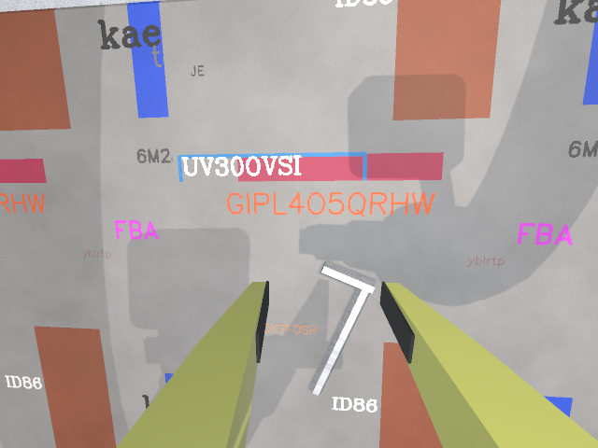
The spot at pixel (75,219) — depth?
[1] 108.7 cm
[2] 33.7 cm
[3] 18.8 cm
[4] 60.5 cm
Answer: [3] 18.8 cm
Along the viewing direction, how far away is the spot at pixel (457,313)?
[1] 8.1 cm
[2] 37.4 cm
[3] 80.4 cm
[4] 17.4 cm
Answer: [4] 17.4 cm
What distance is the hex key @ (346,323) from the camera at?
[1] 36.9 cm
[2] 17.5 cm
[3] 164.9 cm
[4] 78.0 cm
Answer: [2] 17.5 cm
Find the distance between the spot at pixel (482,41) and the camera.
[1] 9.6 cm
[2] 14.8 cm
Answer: [2] 14.8 cm
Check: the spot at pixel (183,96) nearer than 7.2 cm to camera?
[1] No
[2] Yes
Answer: [1] No
